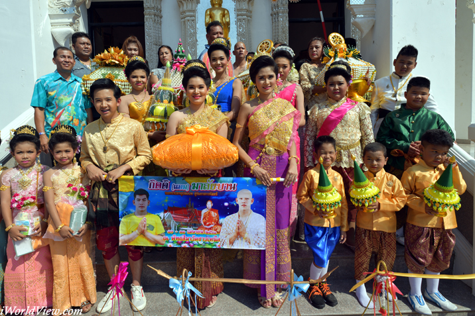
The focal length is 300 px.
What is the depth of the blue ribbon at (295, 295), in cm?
177.2
